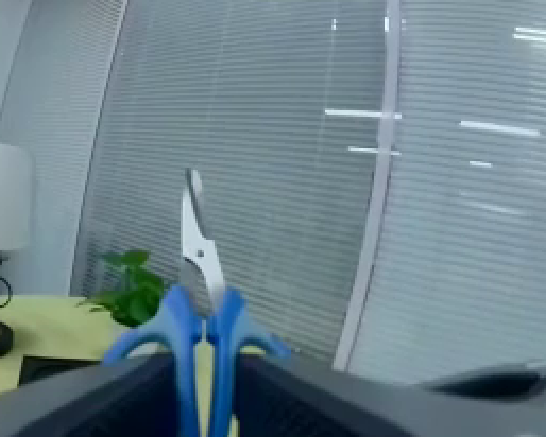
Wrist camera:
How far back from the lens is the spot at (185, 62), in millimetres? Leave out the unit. 1041
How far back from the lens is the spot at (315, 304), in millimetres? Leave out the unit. 868
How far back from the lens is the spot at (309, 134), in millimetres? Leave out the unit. 893
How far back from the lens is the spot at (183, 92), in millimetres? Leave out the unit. 1039
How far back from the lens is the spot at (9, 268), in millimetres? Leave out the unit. 1375
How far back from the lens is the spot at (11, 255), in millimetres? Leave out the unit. 1364
